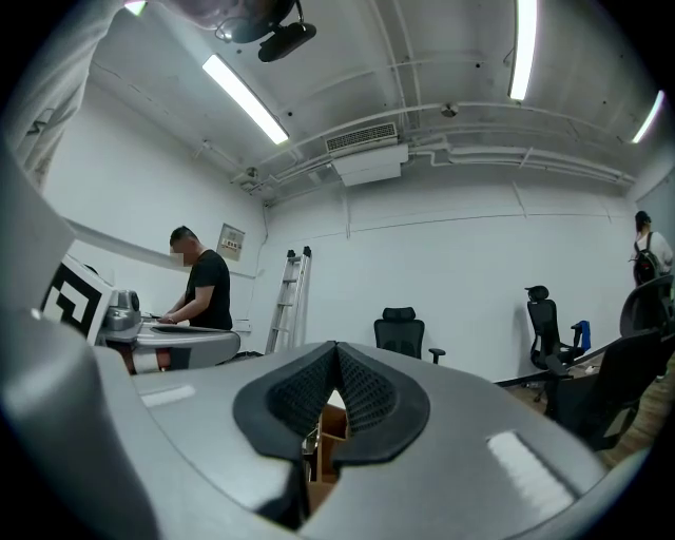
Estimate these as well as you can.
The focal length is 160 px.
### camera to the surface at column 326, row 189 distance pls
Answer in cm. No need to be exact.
669 cm.

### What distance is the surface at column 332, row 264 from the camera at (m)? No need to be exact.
5.58 m.

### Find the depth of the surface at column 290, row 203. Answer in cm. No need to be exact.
741 cm.

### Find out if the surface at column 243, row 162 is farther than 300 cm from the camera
Yes.

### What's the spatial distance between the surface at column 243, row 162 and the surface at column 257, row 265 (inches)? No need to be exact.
179 in.

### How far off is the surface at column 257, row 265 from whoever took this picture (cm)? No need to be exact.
708 cm.

